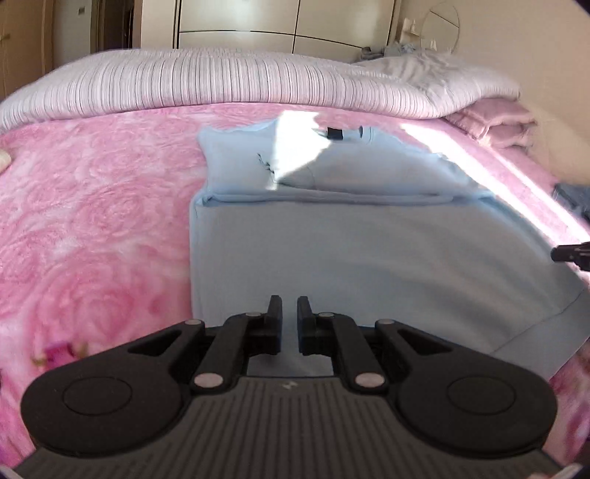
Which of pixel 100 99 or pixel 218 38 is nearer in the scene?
pixel 100 99

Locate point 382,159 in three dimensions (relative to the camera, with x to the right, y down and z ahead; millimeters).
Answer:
(149, -121, 412)

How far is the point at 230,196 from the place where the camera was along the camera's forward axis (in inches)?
10.56

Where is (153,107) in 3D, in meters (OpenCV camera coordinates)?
(-0.326, -0.304, 0.546)

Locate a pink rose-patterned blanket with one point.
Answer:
(92, 221)

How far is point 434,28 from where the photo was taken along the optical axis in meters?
1.333

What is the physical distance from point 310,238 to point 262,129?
11.22 inches

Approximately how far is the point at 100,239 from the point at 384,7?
2.492 meters

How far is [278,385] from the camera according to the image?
0.192ft

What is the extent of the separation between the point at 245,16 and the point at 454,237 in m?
2.008

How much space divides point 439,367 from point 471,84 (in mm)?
1060

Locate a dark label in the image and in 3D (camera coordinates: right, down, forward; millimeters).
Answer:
(335, 133), at (84, -189, 485)

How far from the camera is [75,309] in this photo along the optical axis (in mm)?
145

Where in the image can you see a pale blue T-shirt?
(350, 254)

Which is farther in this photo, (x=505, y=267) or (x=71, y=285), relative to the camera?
(x=505, y=267)

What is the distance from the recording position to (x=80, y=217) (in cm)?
22.8

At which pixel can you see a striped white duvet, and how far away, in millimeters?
(221, 85), 568 millimeters

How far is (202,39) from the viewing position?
58.92 inches

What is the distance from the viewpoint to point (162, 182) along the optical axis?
30.1 centimetres

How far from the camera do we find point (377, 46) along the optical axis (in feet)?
5.757

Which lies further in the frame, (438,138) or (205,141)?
(438,138)
